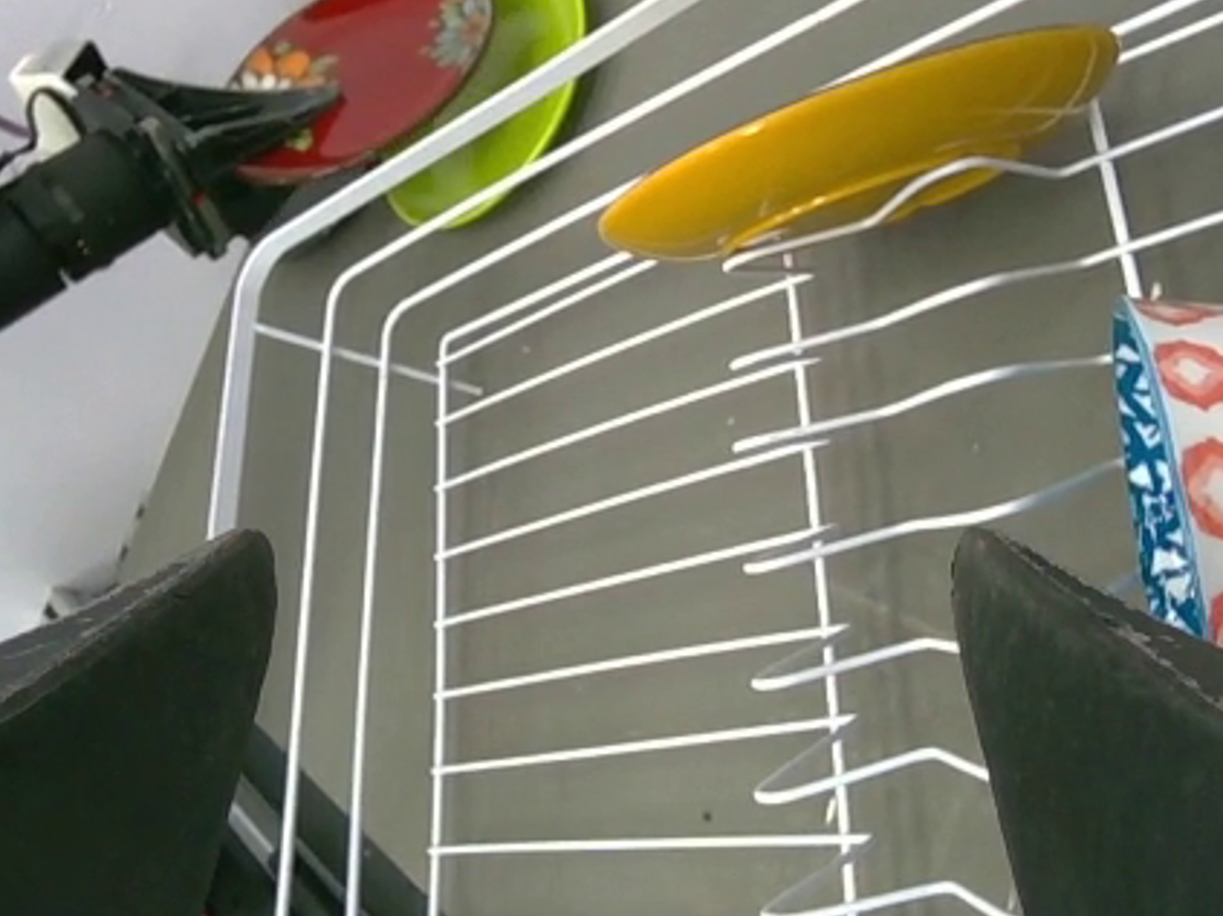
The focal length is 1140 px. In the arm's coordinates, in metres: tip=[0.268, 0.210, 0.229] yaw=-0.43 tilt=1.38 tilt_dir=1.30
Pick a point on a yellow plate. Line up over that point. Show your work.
Yellow plate: at (810, 166)
Going straight down, the gripper lands at: (1154, 744)
Offset right in the image ≈ -0.018 m
Offset up in the image ≈ 0.126 m
Image right, in the arm's axes = (cos(yaw), sin(yaw)) = (cos(-0.43), sin(-0.43)) = (0.909, -0.417)
Image up, in the arm's axes = (-sin(yaw), cos(yaw)) = (0.417, 0.909)
Move = offset right · image right + offset up · image up = -0.018 · (0.909, -0.417) + 0.126 · (0.417, 0.909) = (0.036, 0.122) m
Target = tip + move = (0.268, 0.210) + (0.036, 0.122) = (0.304, 0.332) m
Distance to move = √(0.036² + 0.122²) = 0.127 m
Lined up to begin with (within 0.02 m)? 0.127 ≥ 0.02, so no
